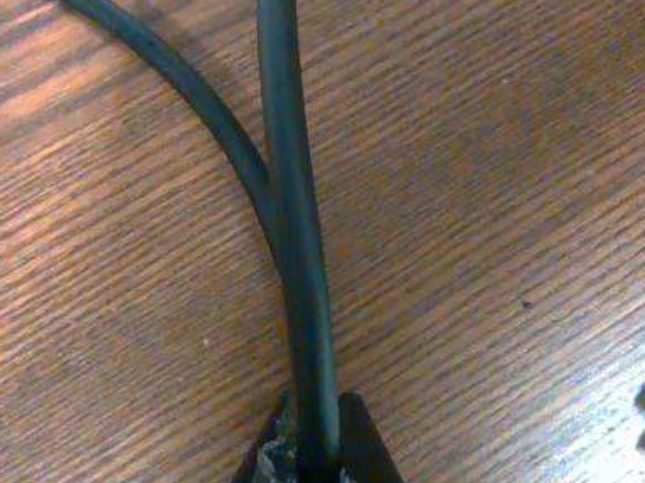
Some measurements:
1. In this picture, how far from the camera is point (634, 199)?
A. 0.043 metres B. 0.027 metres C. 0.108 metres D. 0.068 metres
C. 0.108 metres
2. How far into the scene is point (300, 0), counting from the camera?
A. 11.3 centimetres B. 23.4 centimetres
A. 11.3 centimetres
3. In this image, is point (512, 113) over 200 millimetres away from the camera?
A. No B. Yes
A. No
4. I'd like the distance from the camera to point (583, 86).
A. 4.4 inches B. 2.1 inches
A. 4.4 inches
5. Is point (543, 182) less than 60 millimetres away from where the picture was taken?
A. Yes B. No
B. No
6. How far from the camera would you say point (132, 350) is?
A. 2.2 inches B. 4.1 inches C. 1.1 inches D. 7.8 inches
B. 4.1 inches
